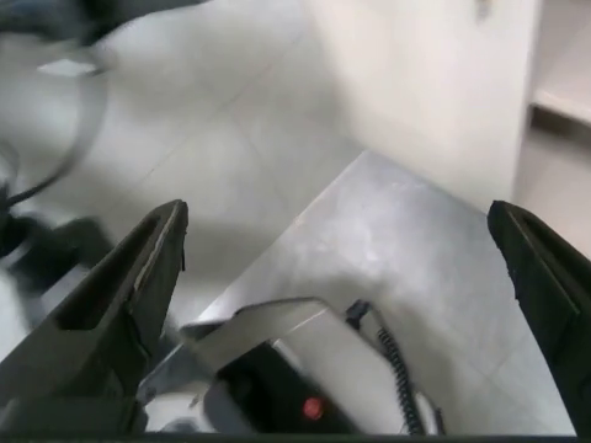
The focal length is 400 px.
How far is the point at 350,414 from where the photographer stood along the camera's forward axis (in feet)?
1.943

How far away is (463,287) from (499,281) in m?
0.066

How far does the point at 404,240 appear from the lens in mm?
867

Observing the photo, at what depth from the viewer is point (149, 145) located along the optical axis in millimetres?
673

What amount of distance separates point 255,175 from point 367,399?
0.468 m

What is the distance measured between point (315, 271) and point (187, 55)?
503mm

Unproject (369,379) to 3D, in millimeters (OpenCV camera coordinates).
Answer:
(115, 243, 615)

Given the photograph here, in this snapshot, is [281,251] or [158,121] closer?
[158,121]

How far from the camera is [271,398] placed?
0.606 m

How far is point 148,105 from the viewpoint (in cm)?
63.8

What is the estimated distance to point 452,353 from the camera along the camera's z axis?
726 mm

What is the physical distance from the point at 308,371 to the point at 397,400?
0.456 feet

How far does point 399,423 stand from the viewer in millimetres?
580

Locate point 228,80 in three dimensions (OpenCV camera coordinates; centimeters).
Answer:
(-11.3, -23.9, 68.9)

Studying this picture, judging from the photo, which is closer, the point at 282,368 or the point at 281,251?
the point at 282,368

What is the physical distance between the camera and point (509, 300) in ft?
2.416

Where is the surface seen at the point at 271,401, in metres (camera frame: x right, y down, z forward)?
(-0.035, 0.269, 0.605)

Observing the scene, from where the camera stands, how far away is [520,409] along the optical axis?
0.645 metres

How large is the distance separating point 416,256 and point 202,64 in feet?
1.811

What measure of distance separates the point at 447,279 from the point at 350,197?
29.9cm

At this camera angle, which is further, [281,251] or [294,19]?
[281,251]
